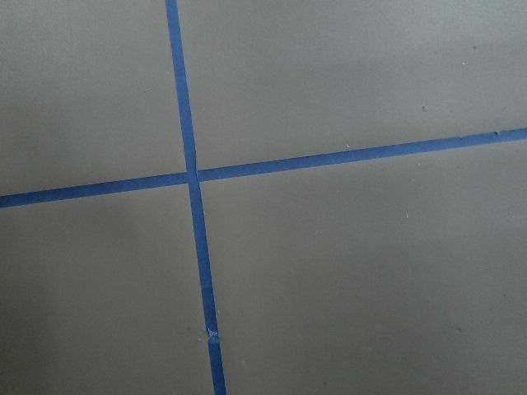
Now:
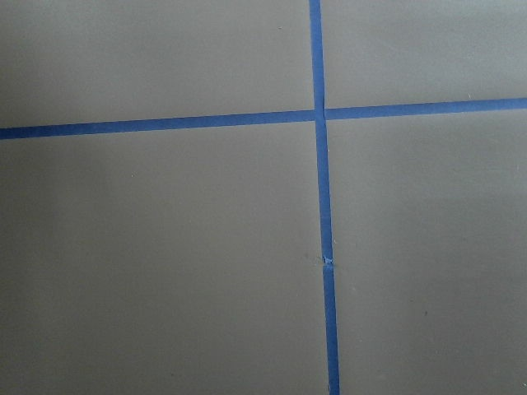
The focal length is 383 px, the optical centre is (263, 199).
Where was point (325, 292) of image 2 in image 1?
[212, 369]
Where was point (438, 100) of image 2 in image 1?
[315, 153]
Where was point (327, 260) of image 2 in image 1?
[211, 333]
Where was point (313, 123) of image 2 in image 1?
[186, 185]
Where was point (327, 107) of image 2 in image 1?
[199, 168]
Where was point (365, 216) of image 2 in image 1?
[249, 281]
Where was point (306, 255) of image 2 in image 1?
[189, 329]
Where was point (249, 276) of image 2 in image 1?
[127, 357]
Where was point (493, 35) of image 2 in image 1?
[366, 83]
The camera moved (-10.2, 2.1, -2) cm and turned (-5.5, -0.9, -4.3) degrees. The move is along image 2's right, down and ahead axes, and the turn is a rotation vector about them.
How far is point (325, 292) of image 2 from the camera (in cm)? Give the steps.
In image 1: (212, 369)
Lens distortion: small
With the camera's turn undone = (212, 369) rotated by (5.5, 0.9, 4.3) degrees = (209, 323)
Shift in x = 209 - 325 = -116 px
Pixels from centre = 209 - 263 = -54 px
Depth = (focal length * move right - pixels from centre * move ahead) / shift = (383 * (-10.2) - (-54) * (-2)) / (-116) = (-3906.6 - 108) / (-116) = -4014.6 / (-116) = 34.6 cm
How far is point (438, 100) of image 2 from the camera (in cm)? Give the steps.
In image 1: (315, 153)
Lens distortion: small
With the camera's turn undone = (315, 153) rotated by (5.5, 0.9, 4.3) degrees = (327, 119)
Shift in x = 327 - 438 = -111 px
Pixels from centre = 327 - 263 = 64 px
Depth = (focal length * move right - pixels from centre * move ahead) / shift = (383 * (-10.2) - 64 * (-2)) / (-111) = (-3906.6 - (-128)) / (-111) = -3778.6 / (-111) = 34.0 cm
